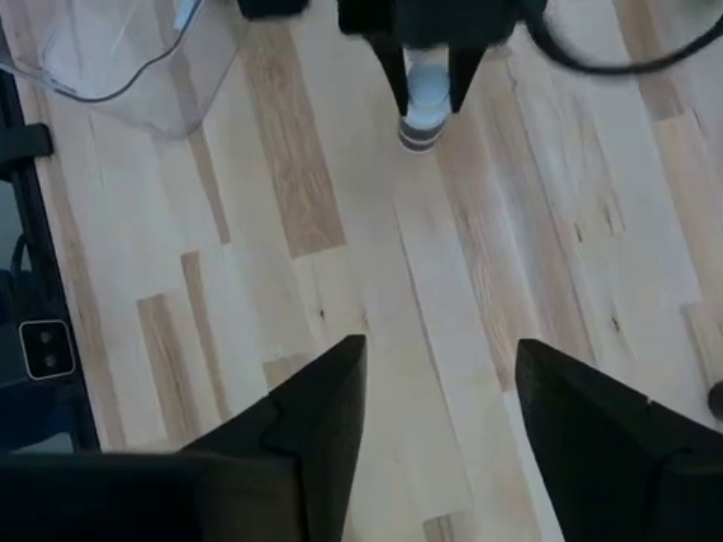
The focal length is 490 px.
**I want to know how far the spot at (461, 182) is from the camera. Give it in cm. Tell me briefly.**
Its depth is about 39.2 cm.

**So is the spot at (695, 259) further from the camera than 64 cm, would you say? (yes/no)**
No.

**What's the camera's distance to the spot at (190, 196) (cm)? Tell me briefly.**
Depth: 41.1 cm.

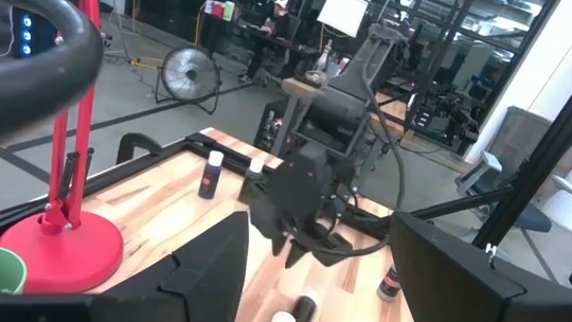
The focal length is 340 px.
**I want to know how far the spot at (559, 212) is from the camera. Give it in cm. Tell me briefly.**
Its depth is about 355.9 cm.

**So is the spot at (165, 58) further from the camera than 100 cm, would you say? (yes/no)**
Yes.

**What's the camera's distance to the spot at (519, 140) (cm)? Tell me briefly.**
Depth: 297.0 cm.

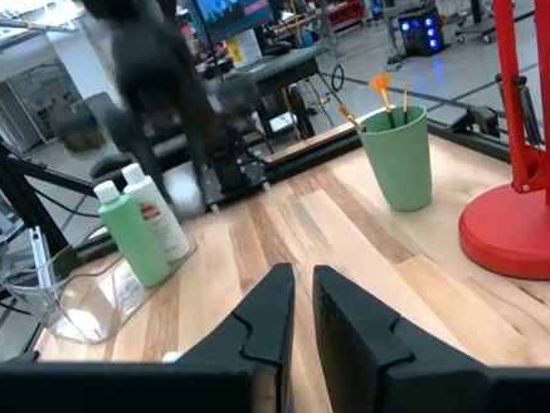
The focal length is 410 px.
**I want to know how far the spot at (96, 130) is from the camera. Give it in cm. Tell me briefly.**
Its depth is about 35.6 cm.

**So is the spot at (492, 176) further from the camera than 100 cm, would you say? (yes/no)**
No.

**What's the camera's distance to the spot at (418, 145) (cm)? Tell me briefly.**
Depth: 49.9 cm.

